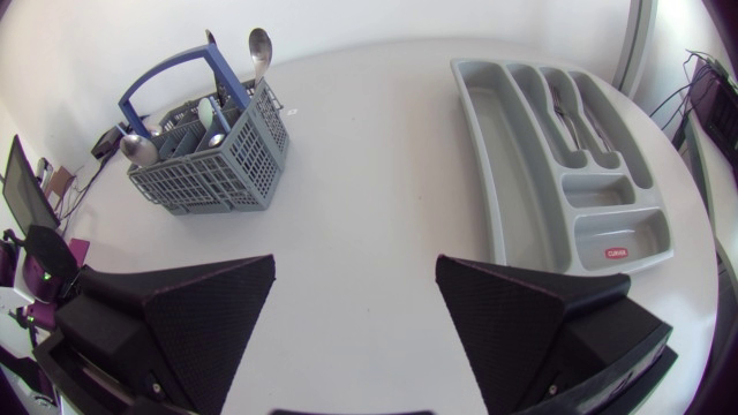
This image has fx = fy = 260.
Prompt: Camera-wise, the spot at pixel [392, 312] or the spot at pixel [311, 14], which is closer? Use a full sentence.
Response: Comparing how far the spot at pixel [392, 312] and the spot at pixel [311, 14] are from the camera, the nearer is the spot at pixel [392, 312].

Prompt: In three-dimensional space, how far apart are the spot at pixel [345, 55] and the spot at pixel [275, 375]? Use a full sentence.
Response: The actual distance between the spot at pixel [345, 55] and the spot at pixel [275, 375] is close to 63.9 centimeters.

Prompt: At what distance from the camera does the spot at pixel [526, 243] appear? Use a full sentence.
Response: Along the camera's viewing axis, the spot at pixel [526, 243] is 23.2 centimeters out.

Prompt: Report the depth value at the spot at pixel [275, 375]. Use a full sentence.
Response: In this image, the depth of the spot at pixel [275, 375] is roughly 20.5 centimeters.

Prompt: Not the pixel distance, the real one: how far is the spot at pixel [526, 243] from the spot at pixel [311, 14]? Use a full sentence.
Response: The 3D distance between the spot at pixel [526, 243] and the spot at pixel [311, 14] comes to 66.0 centimeters.

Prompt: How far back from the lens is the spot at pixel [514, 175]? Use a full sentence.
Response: The photo places the spot at pixel [514, 175] at a depth of 28.3 centimeters.

